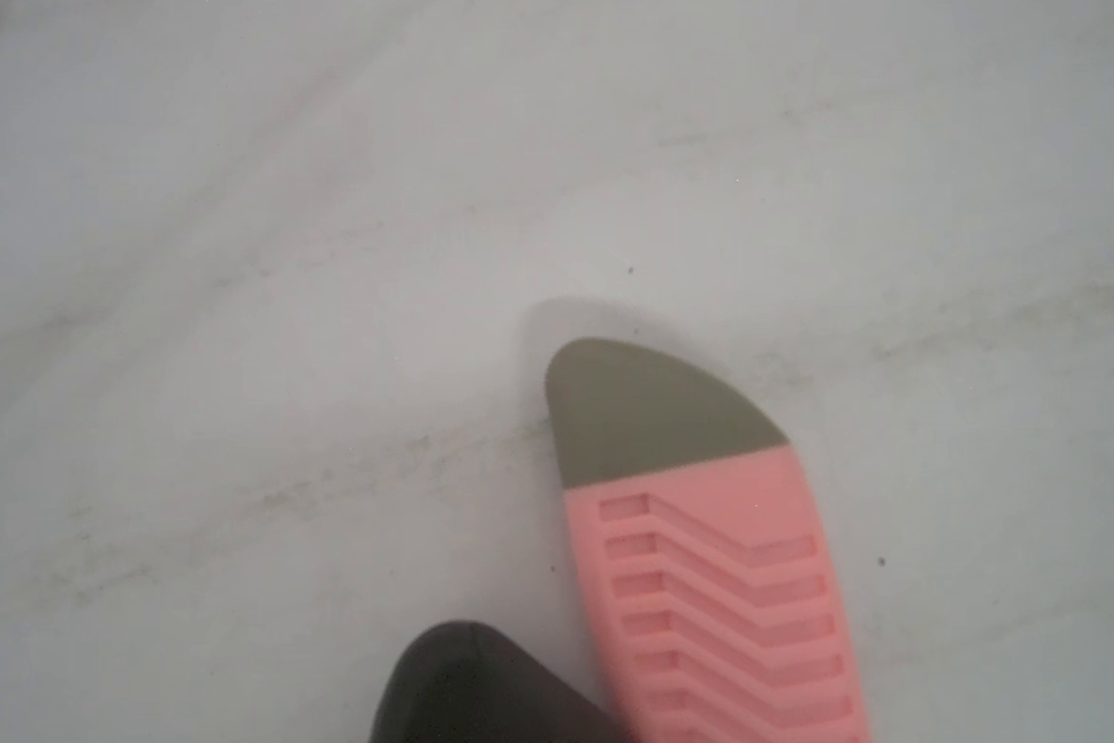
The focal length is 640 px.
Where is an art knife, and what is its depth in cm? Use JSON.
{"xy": [720, 660], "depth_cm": 8.5}
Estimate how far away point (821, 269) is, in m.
0.102
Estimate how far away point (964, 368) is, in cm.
10.0
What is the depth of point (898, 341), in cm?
10.1
